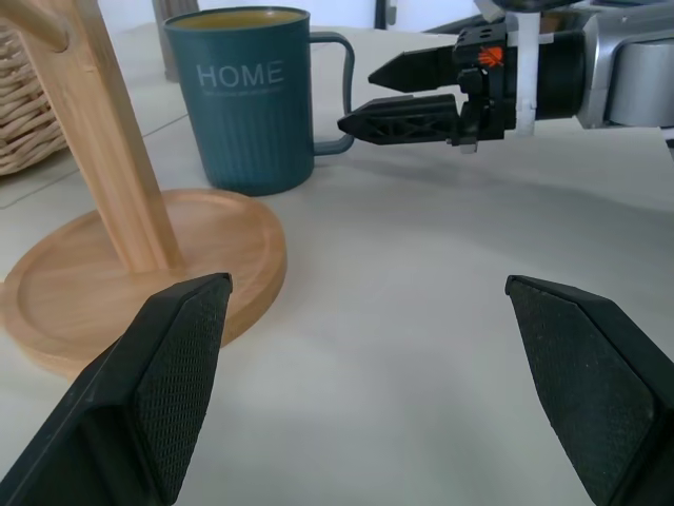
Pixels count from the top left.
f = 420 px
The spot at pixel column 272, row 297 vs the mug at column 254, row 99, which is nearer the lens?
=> The closer one is the spot at pixel column 272, row 297.
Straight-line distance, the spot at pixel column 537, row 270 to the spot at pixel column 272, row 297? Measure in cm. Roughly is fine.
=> They're about 13 centimetres apart.
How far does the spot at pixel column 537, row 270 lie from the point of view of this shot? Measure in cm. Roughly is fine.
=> Depth: 20 centimetres.
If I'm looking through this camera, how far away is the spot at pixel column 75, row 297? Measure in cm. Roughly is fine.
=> 19 centimetres.
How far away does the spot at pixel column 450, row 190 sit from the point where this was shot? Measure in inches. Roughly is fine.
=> Close to 10 inches.
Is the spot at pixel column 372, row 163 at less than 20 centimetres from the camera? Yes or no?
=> no
